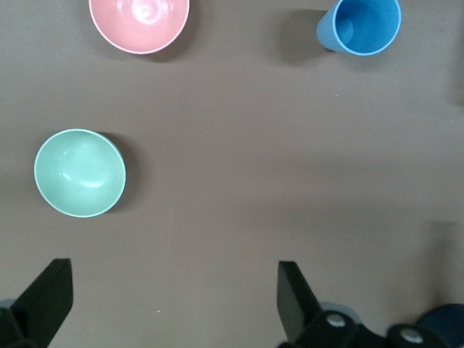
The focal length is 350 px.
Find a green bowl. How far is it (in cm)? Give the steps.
Pixel: (79, 166)
Edge pixels: (34, 173), (125, 173)
Size in pixels = 125 - 34 = 91 px
Real size ≈ 13.5 cm
Depth = focal length × real size / size in pixels = 350 × 13.5 / 91 = 51.9 cm
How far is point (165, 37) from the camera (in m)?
0.496
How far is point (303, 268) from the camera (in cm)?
59.3
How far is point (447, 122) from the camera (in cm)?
54.3
